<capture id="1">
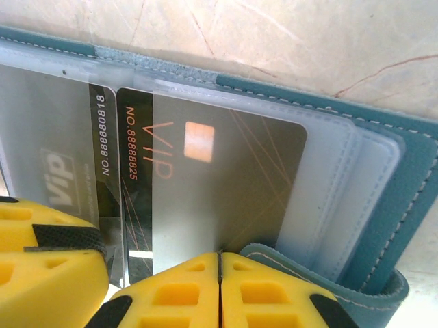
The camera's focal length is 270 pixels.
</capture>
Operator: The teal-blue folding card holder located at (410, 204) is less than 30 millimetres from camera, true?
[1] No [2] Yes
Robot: 1
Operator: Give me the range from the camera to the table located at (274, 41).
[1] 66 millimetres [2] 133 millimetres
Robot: 1
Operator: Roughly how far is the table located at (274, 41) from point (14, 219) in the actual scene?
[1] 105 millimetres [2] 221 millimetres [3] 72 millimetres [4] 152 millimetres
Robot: 1
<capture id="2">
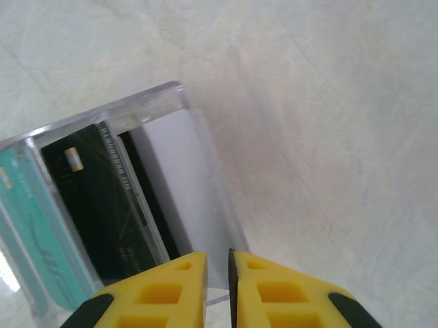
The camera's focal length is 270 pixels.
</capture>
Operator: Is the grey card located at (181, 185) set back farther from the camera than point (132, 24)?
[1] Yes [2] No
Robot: 2
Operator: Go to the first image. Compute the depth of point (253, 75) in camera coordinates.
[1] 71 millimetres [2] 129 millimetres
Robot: 1
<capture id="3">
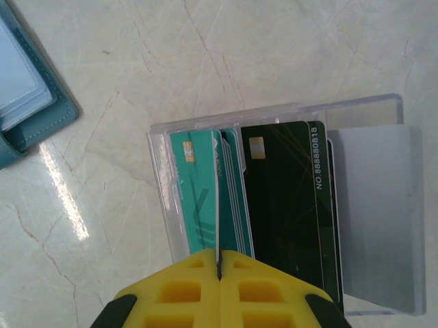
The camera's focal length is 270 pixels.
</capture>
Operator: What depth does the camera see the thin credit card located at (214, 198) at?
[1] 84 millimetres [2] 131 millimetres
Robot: 2
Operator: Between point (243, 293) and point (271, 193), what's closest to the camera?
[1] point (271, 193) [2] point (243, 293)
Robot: 2
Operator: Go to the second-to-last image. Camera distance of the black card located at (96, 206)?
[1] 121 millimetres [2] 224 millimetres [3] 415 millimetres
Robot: 1
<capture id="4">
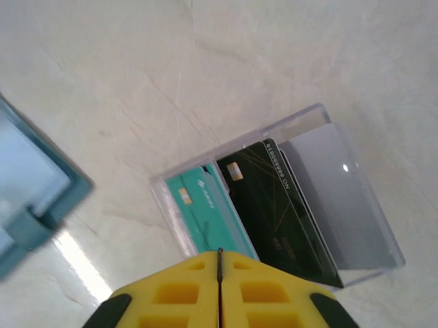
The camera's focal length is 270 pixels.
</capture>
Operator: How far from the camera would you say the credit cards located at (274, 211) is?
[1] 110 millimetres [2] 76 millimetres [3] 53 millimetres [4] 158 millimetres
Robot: 4
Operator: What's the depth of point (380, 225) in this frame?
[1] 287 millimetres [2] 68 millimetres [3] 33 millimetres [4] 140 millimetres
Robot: 4
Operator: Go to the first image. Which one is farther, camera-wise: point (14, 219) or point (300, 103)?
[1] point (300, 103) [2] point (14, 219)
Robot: 2
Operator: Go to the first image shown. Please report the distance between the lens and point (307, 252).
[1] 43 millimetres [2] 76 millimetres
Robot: 2
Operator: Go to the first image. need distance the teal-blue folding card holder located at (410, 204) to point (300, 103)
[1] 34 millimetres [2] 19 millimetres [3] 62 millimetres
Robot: 1
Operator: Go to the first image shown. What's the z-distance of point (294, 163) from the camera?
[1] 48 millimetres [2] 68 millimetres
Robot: 2
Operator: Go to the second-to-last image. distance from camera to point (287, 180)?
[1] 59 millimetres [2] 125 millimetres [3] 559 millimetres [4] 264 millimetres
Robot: 2
